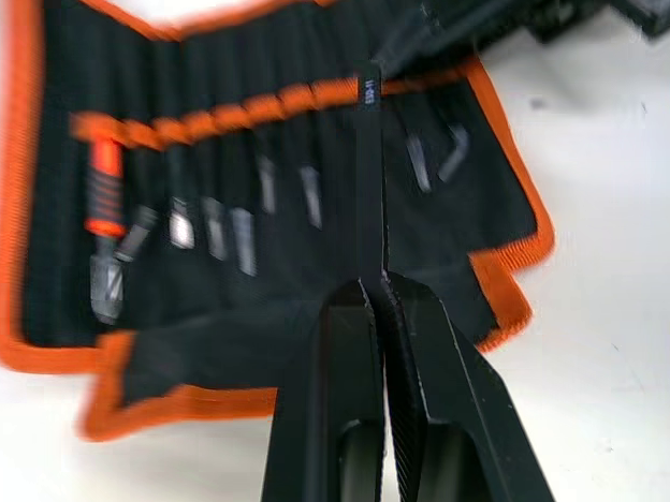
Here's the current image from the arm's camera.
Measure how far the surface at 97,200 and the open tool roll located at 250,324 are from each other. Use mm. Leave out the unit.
86
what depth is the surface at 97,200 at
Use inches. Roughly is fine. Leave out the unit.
7
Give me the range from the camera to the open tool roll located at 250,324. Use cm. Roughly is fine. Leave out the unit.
16
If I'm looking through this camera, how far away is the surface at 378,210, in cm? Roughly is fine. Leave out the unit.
11
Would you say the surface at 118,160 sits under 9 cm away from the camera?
No
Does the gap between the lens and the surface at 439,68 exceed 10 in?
No
